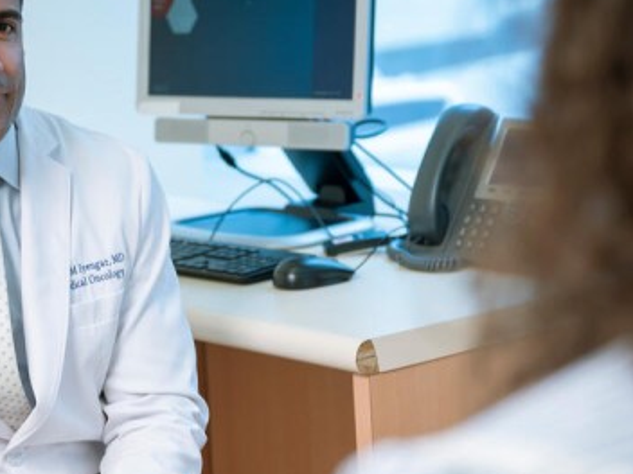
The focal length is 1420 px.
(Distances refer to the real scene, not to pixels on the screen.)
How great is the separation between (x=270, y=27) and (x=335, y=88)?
16cm

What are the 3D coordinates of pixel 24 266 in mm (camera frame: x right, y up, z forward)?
(-357, -36, 1714)

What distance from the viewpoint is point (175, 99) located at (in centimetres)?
240

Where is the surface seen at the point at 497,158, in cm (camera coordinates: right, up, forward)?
(26, 11, 207)

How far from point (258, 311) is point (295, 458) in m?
0.72

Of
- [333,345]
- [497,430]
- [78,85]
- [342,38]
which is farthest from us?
[78,85]

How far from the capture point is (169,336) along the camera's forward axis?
1775mm

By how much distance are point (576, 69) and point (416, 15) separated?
88.3 inches

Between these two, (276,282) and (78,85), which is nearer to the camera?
(276,282)

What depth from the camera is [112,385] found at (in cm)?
176

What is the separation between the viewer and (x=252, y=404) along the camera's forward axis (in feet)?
8.39

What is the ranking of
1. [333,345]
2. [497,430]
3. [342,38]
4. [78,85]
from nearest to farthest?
[497,430]
[333,345]
[342,38]
[78,85]

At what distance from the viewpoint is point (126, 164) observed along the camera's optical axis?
1.84 metres

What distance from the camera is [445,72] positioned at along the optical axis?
275cm

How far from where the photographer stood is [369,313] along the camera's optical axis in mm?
1805

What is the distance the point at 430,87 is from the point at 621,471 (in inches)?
89.9

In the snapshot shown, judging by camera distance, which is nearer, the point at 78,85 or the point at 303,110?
the point at 303,110

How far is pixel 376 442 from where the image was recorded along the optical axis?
1.73m

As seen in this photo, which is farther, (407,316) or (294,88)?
(294,88)

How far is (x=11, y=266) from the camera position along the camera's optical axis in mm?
1744

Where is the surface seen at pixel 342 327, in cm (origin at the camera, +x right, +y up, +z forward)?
(3, -11, 173)

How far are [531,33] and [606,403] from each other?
16 cm

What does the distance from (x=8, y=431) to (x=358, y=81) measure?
87 cm
